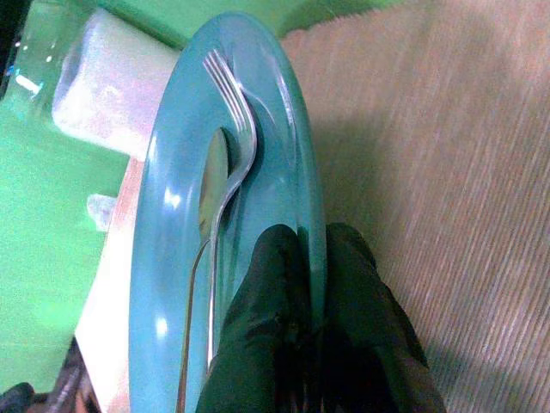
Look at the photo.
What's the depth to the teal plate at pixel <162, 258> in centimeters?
23.3
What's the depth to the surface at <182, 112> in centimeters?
20.7
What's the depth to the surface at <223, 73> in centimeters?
15.6
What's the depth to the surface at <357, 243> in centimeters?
7.9
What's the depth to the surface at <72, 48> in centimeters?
25.8
